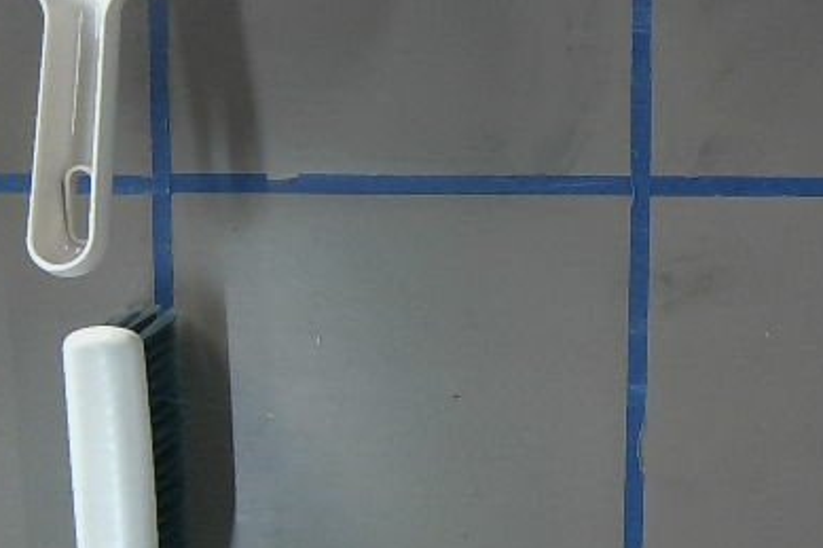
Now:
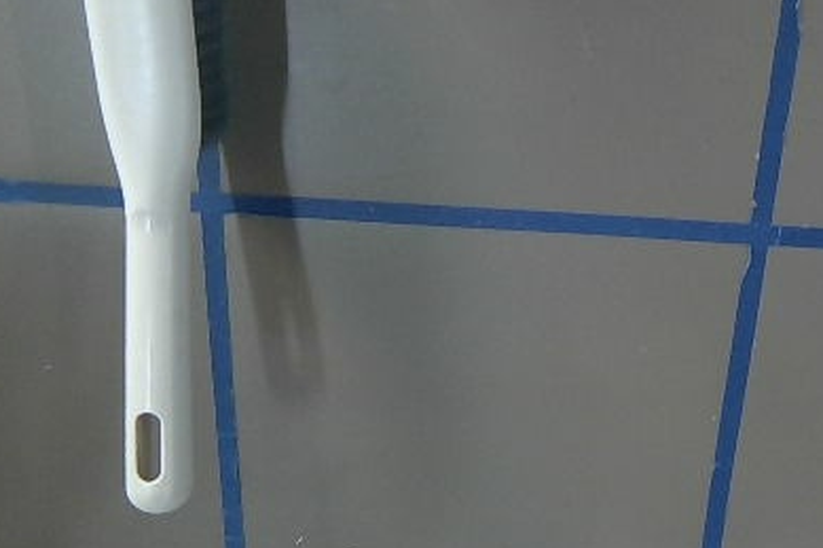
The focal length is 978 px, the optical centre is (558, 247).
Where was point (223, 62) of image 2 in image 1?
[184, 517]
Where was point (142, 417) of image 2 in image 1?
out of view
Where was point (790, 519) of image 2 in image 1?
out of view
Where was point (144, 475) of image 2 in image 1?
out of view
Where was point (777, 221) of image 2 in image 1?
out of view
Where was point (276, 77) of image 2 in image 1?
[226, 527]
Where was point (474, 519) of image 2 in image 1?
out of view
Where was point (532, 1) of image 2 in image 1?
[428, 459]
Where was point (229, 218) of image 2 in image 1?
out of view
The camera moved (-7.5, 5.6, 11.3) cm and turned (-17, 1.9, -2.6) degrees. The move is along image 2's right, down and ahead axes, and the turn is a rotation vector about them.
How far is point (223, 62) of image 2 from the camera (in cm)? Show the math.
In image 1: (184, 517)
Lens distortion: small
Corrected for the turn = (184, 517) rotated by (17, -1.9, 2.6) degrees = (154, 204)
Parallax in y = 204 − 62 = 142 px
Pixels from centre = 204 − 247 = -43 px
Depth = (focal length × move down − pixels from centre × move ahead) / parallax = (978 × 5.6 − (-43) × 11.3) / 142 = (5476.8 − (-485.9)) / 142 = 5962.7 / 142 = 42.0 cm
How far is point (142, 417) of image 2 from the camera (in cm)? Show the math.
In image 1: out of view, so can't triangulate
Estimated depth ≈ 38.0 cm
